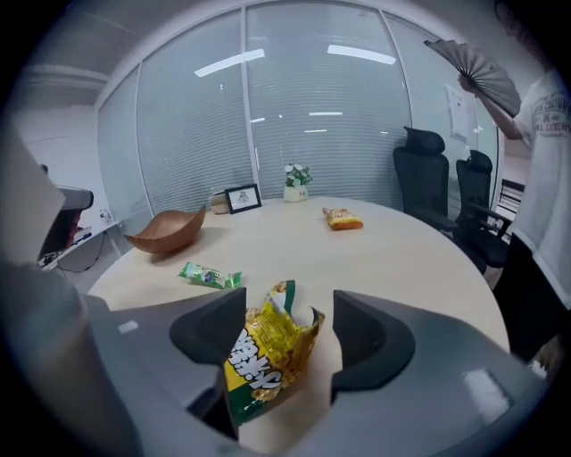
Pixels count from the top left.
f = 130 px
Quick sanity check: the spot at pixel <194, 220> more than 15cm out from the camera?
yes
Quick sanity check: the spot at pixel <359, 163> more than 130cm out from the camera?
no
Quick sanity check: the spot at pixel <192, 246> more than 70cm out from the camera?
no
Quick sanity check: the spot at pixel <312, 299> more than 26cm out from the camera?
no
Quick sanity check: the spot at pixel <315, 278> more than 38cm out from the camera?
no
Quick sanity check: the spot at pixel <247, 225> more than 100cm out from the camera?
no
